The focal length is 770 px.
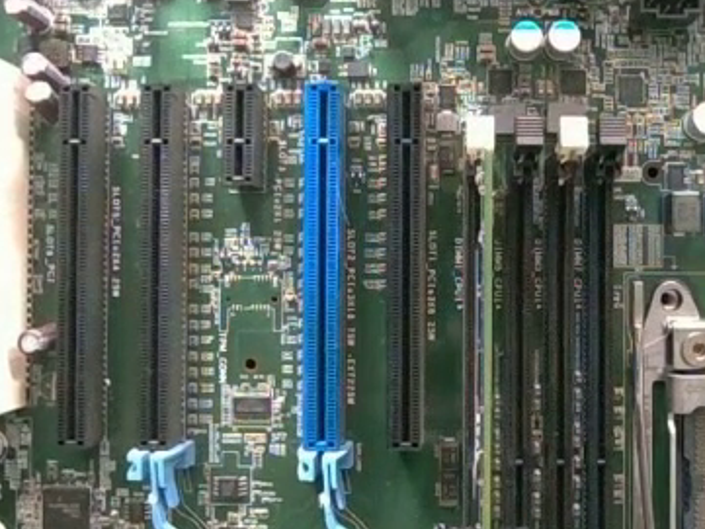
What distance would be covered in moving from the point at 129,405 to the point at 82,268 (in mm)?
37

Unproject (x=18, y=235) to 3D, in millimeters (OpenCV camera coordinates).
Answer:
(-84, -7, 206)

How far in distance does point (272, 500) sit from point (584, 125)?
0.403 feet

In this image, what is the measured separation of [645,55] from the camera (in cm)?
19.3

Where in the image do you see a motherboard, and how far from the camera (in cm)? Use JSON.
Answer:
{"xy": [256, 41], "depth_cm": 20.6}

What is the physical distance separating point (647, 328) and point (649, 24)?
0.080 m

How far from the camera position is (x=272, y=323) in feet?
0.667

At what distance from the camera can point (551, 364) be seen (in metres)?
0.192

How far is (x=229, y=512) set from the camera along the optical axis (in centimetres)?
20.3

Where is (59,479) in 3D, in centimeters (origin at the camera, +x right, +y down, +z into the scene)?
(-7.5, 5.6, 20.9)

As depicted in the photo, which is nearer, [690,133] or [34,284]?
[690,133]

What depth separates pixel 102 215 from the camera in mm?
205

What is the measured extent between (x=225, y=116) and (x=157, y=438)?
0.270 feet

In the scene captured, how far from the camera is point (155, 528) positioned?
0.206 m

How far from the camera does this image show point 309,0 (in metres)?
0.204

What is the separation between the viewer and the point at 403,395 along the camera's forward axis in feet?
0.635
